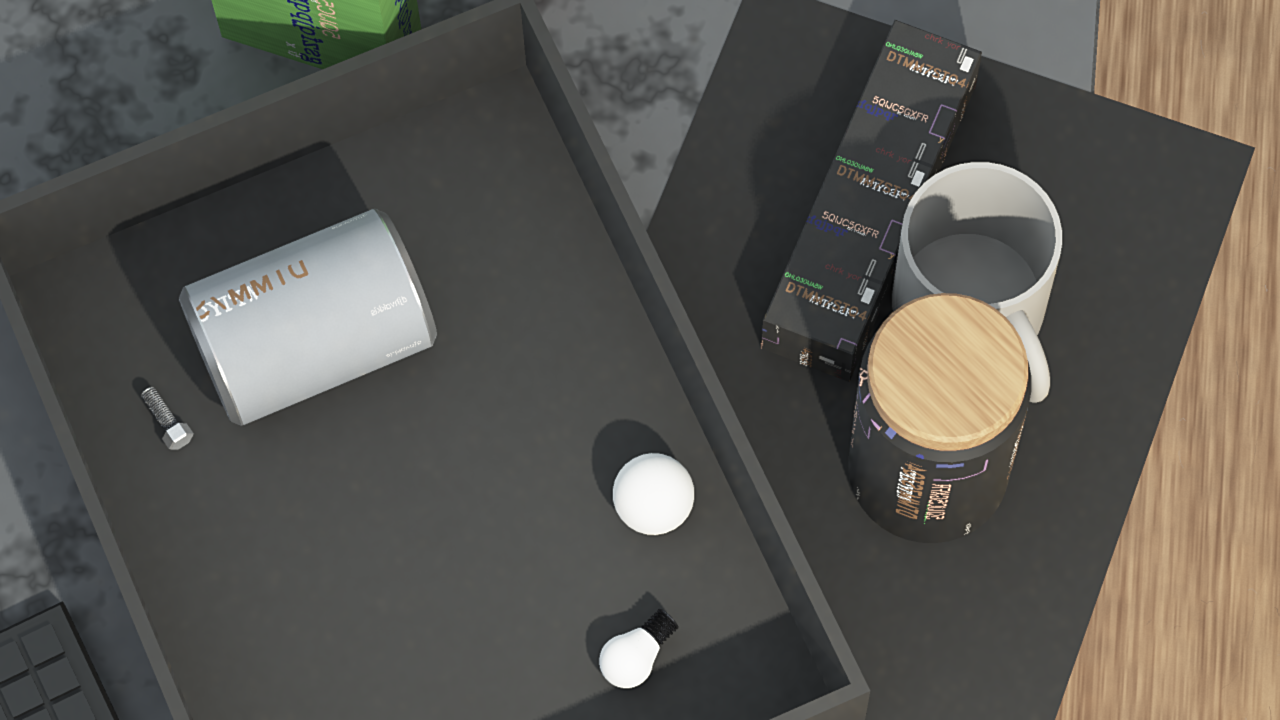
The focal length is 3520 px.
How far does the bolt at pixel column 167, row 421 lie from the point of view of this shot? 1.75 m
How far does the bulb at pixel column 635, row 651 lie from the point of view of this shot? 1.69 m
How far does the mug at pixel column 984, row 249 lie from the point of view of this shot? 1.79 m
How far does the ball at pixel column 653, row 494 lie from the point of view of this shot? 1.70 m
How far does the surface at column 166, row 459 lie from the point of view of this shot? 1.75 m
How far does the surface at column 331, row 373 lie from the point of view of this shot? 1.72 m
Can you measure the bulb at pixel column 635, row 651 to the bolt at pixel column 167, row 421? 0.26 m
